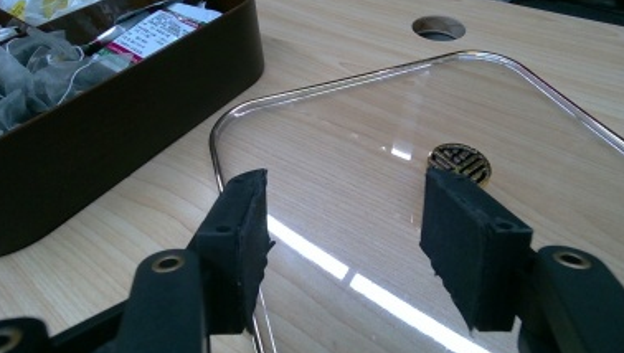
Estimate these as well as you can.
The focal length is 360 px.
In camera coordinates, the spot at pixel 550,86 has a depth of 27.0 cm.
The z-distance from the camera to the spot at pixel 324,225 is 20.3 cm.
The range from the camera to the spot at pixel 337,155 is 23.6 cm.
The camera sees the spot at pixel 50,124 at a depth of 17.9 cm.
The spot at pixel 499,131 has a depth from the camera of 24.5 cm.
Comparing how far the spot at pixel 129,243 and the spot at pixel 226,66 are from the camera, the farther is the spot at pixel 226,66.
